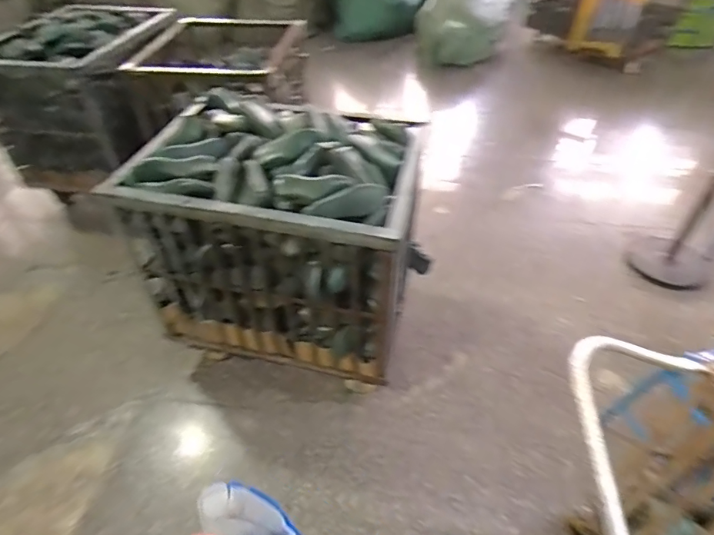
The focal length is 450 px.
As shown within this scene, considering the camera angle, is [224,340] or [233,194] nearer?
[233,194]

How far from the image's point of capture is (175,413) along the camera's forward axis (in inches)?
61.28

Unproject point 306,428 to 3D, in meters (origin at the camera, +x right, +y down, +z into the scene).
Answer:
(-0.175, 0.561, 1.555)

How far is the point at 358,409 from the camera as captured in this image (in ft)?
5.13

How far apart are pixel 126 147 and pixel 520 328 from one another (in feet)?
5.91

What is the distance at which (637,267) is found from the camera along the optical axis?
2.10 meters

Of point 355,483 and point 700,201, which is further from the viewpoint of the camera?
point 700,201

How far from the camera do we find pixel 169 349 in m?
1.80

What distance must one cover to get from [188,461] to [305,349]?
54.7 cm

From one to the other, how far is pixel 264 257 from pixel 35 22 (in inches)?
62.95

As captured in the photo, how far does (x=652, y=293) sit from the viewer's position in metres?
1.98

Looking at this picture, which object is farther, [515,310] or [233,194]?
[515,310]

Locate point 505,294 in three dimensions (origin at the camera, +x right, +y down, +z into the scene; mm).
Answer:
(590, 105, 1771)

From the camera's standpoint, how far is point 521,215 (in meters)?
2.62

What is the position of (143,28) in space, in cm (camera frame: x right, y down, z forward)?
(-83.9, -93.9, 175.7)

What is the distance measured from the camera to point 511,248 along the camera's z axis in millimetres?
2326

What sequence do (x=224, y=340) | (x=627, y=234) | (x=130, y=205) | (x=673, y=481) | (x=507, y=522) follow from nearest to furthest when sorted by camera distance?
(x=673, y=481) → (x=130, y=205) → (x=507, y=522) → (x=224, y=340) → (x=627, y=234)

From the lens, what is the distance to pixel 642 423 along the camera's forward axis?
130.8cm

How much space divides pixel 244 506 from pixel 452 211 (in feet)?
7.58

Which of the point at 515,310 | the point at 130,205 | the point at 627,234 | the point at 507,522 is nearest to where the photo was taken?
the point at 130,205

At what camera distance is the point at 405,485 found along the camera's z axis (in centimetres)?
138.7

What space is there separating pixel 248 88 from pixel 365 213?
3.106 ft

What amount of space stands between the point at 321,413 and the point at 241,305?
0.50 meters
